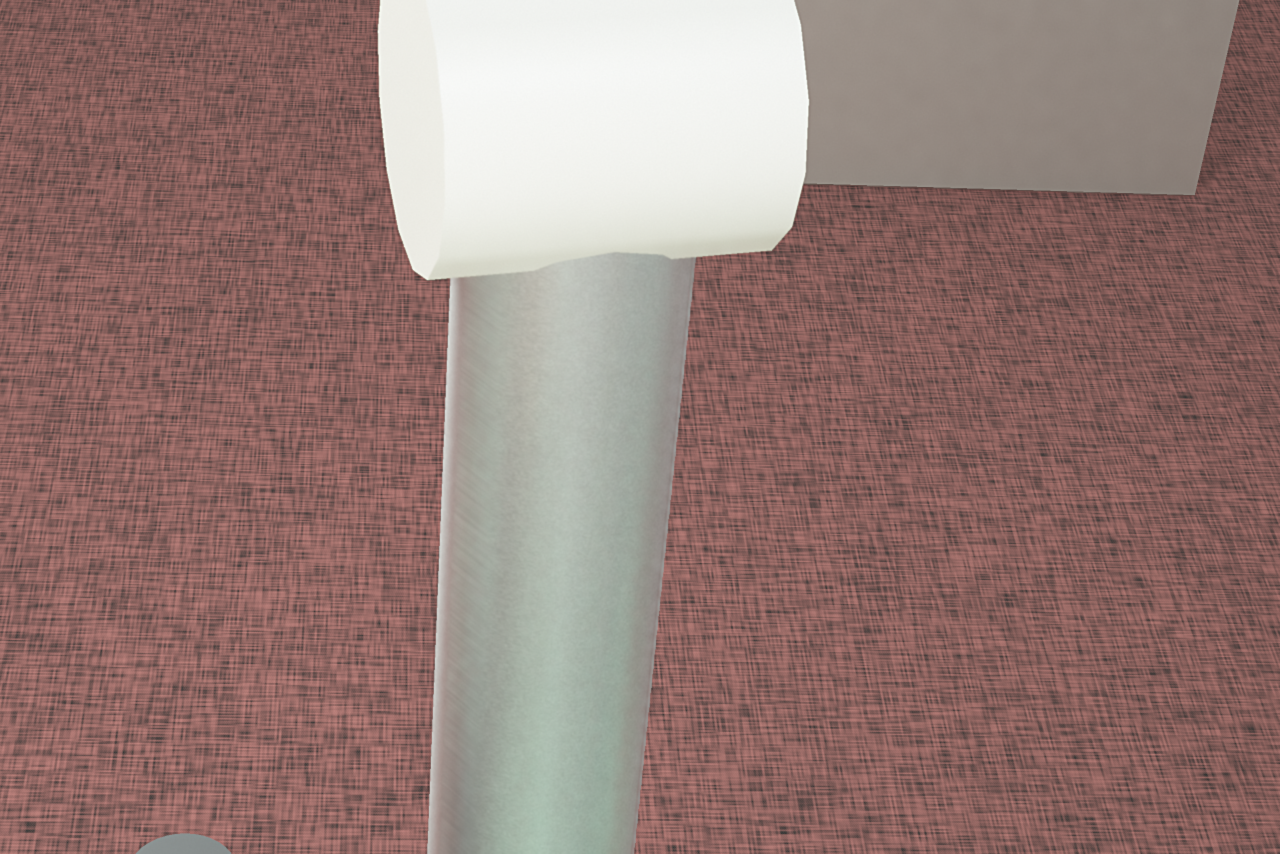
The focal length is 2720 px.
Okay, how far behind the point at column 799, row 183 does the point at column 1039, row 108 sit?
Answer:
~2.18 m
Identify whichever of the point at column 887, row 401 and the point at column 687, row 17 lies farther from the camera.
Answer:
the point at column 887, row 401
Camera distance of the point at column 623, row 769?
Answer:
~0.73 m
What distance separates the point at column 682, row 470 from the camera?
Answer:
~2.43 m
